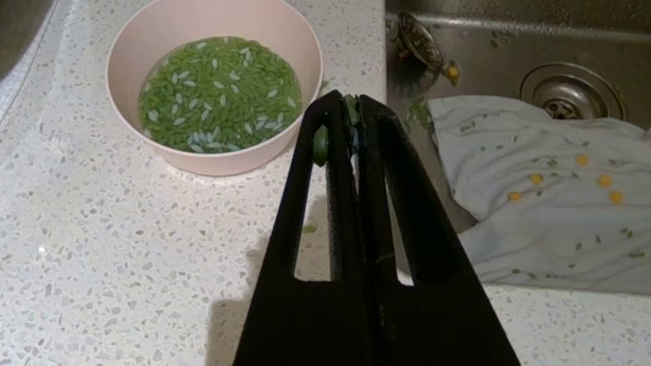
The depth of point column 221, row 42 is 34.6 centimeters.
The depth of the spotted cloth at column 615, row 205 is 56.5 centimeters.
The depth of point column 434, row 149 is 58.1 centimeters.
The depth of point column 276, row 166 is 34.2 centimeters.
